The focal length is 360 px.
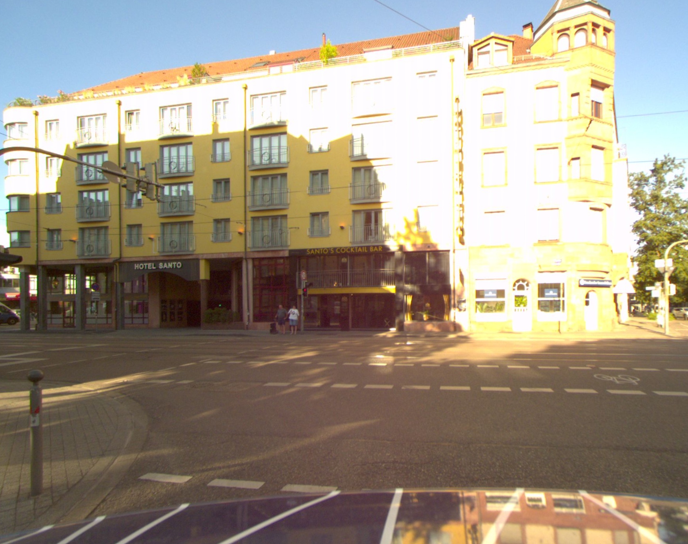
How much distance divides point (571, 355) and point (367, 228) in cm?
1442

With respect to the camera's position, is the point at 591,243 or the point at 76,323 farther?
the point at 76,323

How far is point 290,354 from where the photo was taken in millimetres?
12674

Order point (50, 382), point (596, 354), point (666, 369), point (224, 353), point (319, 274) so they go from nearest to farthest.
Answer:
point (666, 369)
point (50, 382)
point (596, 354)
point (224, 353)
point (319, 274)

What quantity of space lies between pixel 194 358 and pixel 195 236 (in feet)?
53.5

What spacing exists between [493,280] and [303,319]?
456 inches

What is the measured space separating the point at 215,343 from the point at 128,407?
11.3 meters

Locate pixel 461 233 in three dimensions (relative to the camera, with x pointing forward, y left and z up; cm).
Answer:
(1957, -672, 216)

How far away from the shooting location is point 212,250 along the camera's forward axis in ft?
86.4

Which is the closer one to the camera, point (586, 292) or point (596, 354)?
point (596, 354)

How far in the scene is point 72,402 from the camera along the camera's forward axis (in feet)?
23.5

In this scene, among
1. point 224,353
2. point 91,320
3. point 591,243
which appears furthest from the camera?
point 91,320

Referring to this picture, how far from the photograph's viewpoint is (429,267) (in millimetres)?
21560

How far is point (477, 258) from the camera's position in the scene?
20329mm

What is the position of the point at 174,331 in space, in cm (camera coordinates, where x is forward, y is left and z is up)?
(2650, 1130, -425)

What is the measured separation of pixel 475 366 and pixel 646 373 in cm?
397

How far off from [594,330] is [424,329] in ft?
33.3

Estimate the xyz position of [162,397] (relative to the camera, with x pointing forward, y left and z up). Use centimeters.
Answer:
(718, 334, -239)

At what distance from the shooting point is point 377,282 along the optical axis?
2227 cm

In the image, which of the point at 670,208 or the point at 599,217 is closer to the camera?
the point at 599,217

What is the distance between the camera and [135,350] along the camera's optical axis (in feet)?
50.7

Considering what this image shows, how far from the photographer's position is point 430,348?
1346 centimetres

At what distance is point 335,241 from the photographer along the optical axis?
76.6 ft
